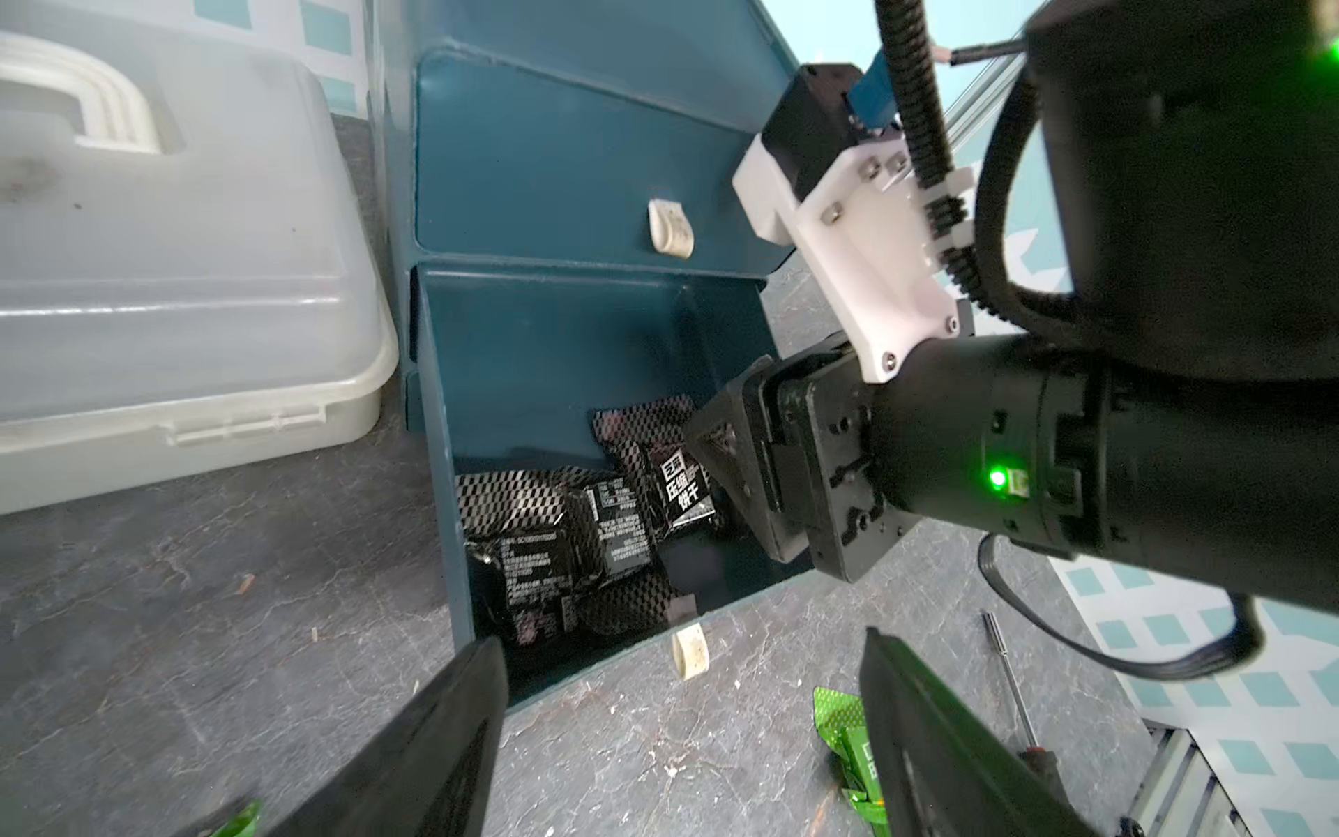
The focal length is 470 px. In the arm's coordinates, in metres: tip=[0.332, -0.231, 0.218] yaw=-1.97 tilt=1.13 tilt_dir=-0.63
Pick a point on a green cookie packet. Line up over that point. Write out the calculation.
Green cookie packet: at (839, 710)
Where the gripper would land: (502, 721)
Offset right in the picture ≈ 0.234 m
Offset up in the picture ≈ 0.011 m
Picture right, in the arm's axes = (cos(yaw), sin(yaw)) = (cos(-1.97), sin(-1.97)) = (-0.389, -0.921)
Picture up, in the arm's axes = (-sin(yaw), cos(yaw)) = (0.921, -0.389)
Move = offset right × picture right + offset up × picture up = 0.234 × (-0.389, -0.921) + 0.011 × (0.921, -0.389) = (-0.081, -0.220) m
Goal = tip + move = (0.332, -0.231) + (-0.081, -0.220) = (0.251, -0.451) m
Distance to move = √((-0.081)² + (-0.220)²) = 0.234 m
Lined up before the move (within 0.02 m)? 0.234 ≥ 0.02, so no
